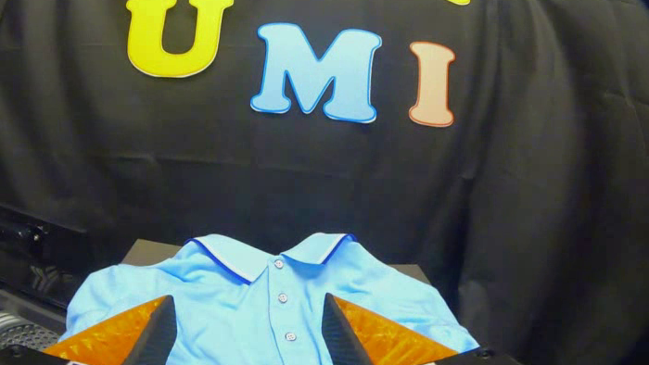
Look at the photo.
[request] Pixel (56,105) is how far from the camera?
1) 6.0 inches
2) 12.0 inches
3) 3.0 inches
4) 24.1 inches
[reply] 4)
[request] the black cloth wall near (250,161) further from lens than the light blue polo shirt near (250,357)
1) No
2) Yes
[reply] 2)
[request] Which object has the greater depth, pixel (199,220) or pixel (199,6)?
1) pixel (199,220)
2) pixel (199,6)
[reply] 1)
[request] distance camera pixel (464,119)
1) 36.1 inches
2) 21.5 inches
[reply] 1)
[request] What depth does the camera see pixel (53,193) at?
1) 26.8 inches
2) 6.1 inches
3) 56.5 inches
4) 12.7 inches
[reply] 1)
